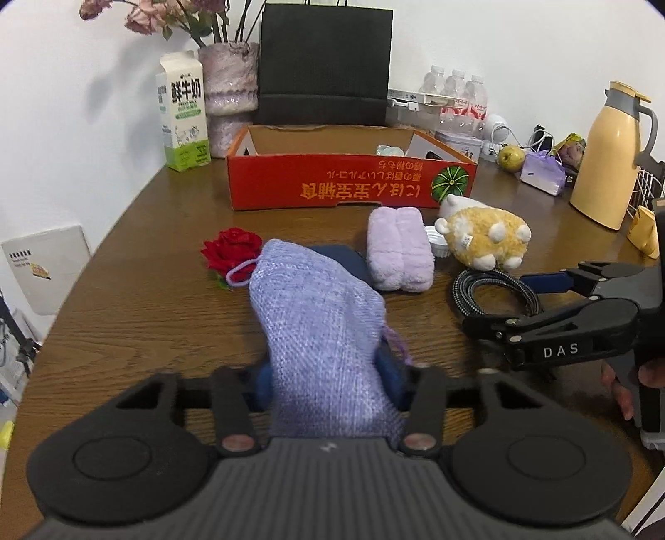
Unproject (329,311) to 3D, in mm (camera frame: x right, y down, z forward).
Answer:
(0, 17, 144)

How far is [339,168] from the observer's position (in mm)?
352

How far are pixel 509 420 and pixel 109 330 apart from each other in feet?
0.87

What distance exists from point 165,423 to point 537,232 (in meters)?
0.48

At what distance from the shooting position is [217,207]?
0.38 m

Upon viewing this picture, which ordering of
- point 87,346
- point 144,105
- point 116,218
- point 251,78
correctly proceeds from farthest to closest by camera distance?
point 116,218
point 144,105
point 251,78
point 87,346

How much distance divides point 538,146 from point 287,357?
0.98 metres

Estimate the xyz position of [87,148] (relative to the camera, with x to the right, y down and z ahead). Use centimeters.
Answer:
(-61.4, -32.2, 55.7)

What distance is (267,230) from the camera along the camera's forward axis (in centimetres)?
33.4

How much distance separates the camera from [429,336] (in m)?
0.22

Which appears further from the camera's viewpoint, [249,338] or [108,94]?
[108,94]

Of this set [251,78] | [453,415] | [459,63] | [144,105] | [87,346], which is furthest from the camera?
[459,63]

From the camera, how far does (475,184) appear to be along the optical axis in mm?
521

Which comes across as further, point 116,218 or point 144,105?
point 116,218

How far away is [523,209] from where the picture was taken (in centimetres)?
44.9

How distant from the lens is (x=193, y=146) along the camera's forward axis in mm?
505

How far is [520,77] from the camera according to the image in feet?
2.09

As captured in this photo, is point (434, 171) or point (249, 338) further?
point (434, 171)

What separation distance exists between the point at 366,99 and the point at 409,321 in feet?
1.63

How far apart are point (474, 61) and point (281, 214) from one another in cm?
70.2

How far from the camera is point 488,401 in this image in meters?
0.07

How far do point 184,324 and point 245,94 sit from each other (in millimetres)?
479

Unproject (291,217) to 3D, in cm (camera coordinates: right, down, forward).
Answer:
(-4.6, -7.0, 36.3)
